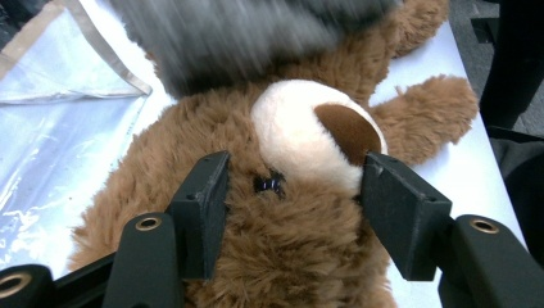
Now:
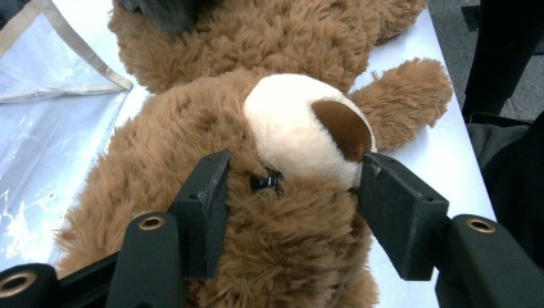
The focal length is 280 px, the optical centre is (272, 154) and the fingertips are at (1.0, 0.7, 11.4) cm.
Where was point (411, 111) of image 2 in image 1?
[436, 125]
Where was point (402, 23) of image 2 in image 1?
[422, 35]
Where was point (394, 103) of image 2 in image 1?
[420, 116]
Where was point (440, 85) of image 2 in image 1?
[467, 101]
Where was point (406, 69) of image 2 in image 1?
[431, 85]
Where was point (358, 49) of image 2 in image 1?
[376, 56]
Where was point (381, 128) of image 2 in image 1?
[405, 141]
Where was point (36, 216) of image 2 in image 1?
[54, 217]
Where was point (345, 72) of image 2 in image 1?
[363, 79]
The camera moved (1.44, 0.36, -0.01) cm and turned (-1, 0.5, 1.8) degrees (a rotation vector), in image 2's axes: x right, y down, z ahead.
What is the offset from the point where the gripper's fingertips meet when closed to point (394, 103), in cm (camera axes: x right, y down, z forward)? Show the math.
Match in image 1: (420, 116)
Lens distortion: small
Without the rotation = (420, 116) rotated by (1, -0.5, -1.8) degrees = (416, 107)
Shift in x = 416 - 394 = 22 px
Pixels from centre = 416 - 272 = 144 px
Depth = (focal length × move right - pixels from centre × move ahead) / shift = (280 × 1.44 - 144 × (-0.01)) / 22 = (403.2 - (-1.44)) / 22 = 404.64 / 22 = 18.4 cm
Right of the camera = (x - centre x) × depth / focal length = (394 - 272) × 18.4 / 280 = 8.0 cm
Down from the camera = (y - centre y) × depth / focal length = (103 - 154) × 18.4 / 280 = -3.4 cm
From the fingertips = (right, down, depth) - fingertips = (8.0, -3.4, 18.4) - (1.0, 0.7, 11.4) = (7.0, -4.1, 7.0) cm
Is that point where the fingertips would close? no
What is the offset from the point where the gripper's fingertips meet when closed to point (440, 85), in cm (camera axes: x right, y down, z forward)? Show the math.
Match in image 1: (467, 101)
Lens distortion: small
Without the rotation = (467, 101) rotated by (1, -0.5, -1.8) degrees = (462, 90)
Shift in x = 462 - 440 = 22 px
Pixels from centre = 462 - 272 = 190 px
Depth = (focal length × move right - pixels from centre × move ahead) / shift = (280 × 1.44 - 190 × (-0.01)) / 22 = (403.2 - (-1.9)) / 22 = 405.1 / 22 = 18.4 cm
Right of the camera ≈ 11.2 cm
Down from the camera ≈ -4.6 cm
From the fingertips = (right, down, depth) - fingertips = (11.2, -4.6, 18.4) - (1.0, 0.7, 11.4) = (10.2, -5.3, 7.0) cm
Is that point where the fingertips would close? no
